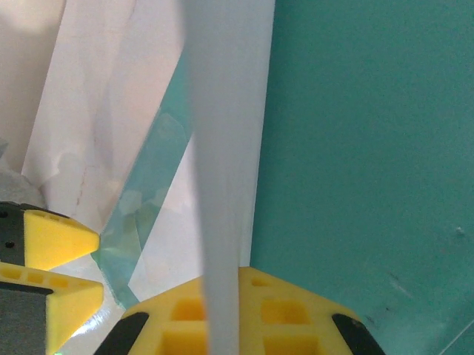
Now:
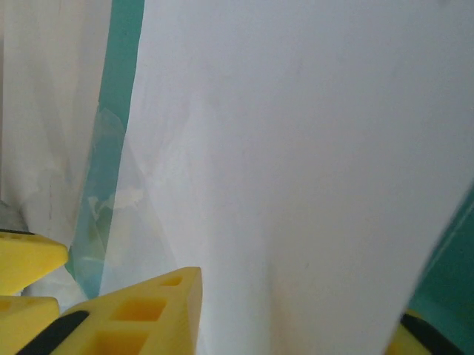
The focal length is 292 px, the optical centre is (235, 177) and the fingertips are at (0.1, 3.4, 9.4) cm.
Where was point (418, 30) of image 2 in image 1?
out of view
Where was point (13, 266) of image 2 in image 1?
[49, 245]
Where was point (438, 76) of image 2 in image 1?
out of view
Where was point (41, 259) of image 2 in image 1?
[73, 243]
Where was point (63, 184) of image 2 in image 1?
[101, 173]
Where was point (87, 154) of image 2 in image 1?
[137, 151]
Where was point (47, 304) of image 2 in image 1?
[96, 288]
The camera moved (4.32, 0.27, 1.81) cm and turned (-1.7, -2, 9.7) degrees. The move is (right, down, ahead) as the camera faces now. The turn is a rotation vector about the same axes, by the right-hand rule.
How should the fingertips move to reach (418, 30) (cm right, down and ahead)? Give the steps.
Match in image 1: out of view, so can't triangulate
Depth ≈ 9.0 cm
Right of the camera = (x - centre x) × depth / focal length = (418 - 235) × 9.0 / 292 = 5.6 cm
Down from the camera = (y - centre y) × depth / focal length = (30 - 177) × 9.0 / 292 = -4.5 cm
From the fingertips = (right, down, depth) - fingertips = (5.6, -4.5, 9.0) - (0.1, 3.4, 9.4) = (5.5, -7.9, -0.4) cm
Would the fingertips close on that exact spot? no
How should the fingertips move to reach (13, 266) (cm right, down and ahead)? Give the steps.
Match in image 1: (49, 245)
Lens distortion: small
Corrected for the turn = (49, 245) rotated by (1.7, 2, -9.7) degrees = (77, 263)
Parallax in x = 77 - 13 = 64 px
Pixels from centre = 77 - 235 = -158 px
Depth = (focal length × move right - pixels from centre × move ahead) / parallax = (292 × 4.32 - (-158) × 1.81) / 64 = (1261.44 - (-285.98)) / 64 = 1547.42 / 64 = 24.2 cm
Right of the camera ≈ -18.6 cm
Down from the camera ≈ 7.5 cm
From the fingertips = (right, down, depth) - fingertips = (-18.6, 7.5, 24.2) - (0.1, 3.4, 9.4) = (-18.7, 4.1, 14.8) cm
Would the fingertips close on that exact spot? no
